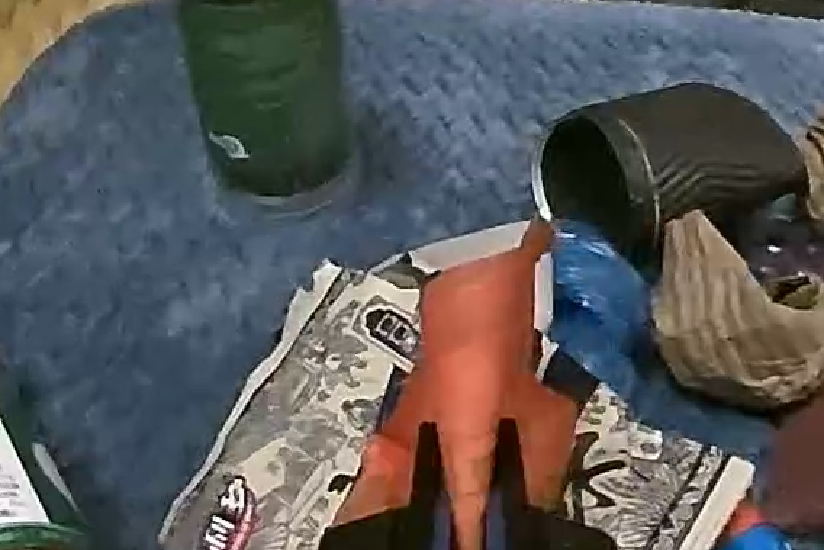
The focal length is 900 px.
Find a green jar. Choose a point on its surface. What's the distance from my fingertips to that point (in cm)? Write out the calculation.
Where the fingertips would meet: pixel (464, 466), depth ≈ 13.1 cm
Green jar: pixel (261, 31), depth ≈ 27.2 cm
Forward = object depth - fingertip depth = 27.2 - 13.1 = 14.1 cm
Right of the fingertips ≈ -6.4 cm
Down from the fingertips ≈ -9.8 cm
Distance = √(forward² + right² + down²) = √(14.1² + (-6.4)² + (-9.8)²) = 18.3 cm
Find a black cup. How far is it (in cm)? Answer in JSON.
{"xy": [662, 176], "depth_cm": 27.6}
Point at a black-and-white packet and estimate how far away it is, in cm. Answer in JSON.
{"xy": [308, 440], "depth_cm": 19.9}
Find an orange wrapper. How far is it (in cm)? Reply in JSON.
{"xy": [473, 364], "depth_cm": 11.7}
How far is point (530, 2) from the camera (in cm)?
45.8
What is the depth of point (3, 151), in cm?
36.4
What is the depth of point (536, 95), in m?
0.395
